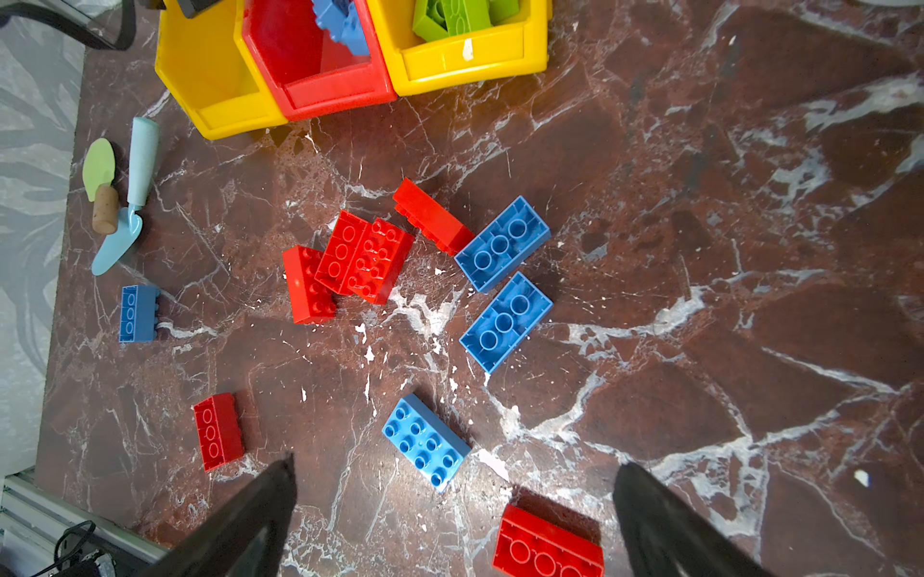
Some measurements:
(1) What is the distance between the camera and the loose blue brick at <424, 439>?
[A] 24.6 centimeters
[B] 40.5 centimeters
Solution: A
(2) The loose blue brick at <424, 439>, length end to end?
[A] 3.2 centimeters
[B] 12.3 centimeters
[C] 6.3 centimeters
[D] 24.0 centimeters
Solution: C
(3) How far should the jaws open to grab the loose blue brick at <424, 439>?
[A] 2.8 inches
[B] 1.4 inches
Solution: B
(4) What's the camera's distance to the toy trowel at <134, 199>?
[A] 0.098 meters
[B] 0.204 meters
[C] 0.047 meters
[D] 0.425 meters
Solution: D
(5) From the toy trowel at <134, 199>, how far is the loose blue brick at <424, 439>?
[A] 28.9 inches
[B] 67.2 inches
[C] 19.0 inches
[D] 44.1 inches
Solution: C
